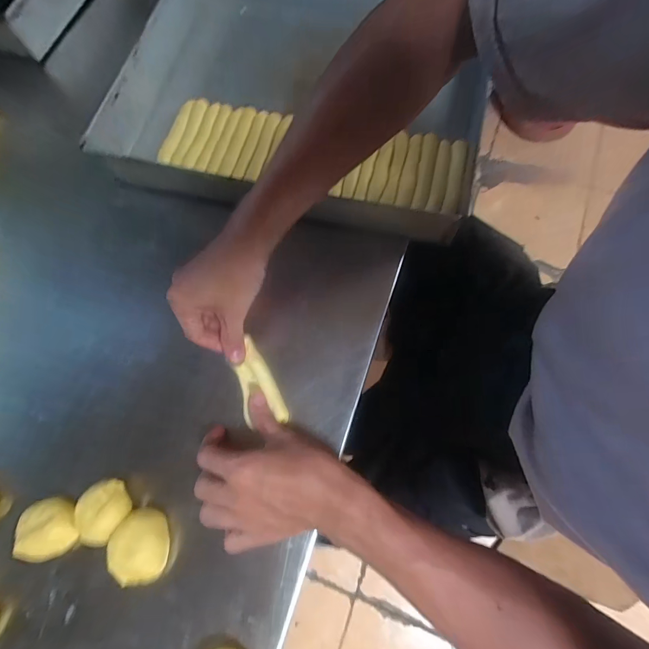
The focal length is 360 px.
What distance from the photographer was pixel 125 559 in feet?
0.95

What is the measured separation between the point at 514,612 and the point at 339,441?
0.532 feet

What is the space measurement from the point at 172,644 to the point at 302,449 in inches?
7.41

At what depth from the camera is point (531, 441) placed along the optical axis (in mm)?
306

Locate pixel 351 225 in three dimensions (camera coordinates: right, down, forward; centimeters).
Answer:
(3.0, -11.0, 39.5)

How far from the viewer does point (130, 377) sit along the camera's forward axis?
1.172 feet

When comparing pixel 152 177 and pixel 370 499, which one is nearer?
pixel 370 499

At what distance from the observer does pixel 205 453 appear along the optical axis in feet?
0.96

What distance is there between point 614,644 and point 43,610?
0.42 metres

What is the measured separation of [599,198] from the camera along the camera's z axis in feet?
4.23

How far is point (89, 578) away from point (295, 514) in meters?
0.20

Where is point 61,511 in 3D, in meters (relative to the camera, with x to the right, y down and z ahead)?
(-0.224, 0.160, 0.305)

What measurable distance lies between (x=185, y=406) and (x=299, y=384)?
114 millimetres

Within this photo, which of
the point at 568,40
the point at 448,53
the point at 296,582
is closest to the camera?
the point at 568,40

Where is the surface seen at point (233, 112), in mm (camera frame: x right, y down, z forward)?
(-111, -259, 436)

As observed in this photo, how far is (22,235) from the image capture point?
1.378 ft

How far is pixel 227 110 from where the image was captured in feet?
1.43

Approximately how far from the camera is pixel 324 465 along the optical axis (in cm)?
26.9

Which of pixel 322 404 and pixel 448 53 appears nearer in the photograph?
pixel 448 53

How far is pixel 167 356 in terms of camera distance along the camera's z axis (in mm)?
362

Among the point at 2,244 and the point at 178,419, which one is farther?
the point at 2,244

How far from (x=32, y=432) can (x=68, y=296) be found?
0.14m

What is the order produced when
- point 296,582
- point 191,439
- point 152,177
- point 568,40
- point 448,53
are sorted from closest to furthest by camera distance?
point 568,40 < point 448,53 < point 296,582 < point 191,439 < point 152,177
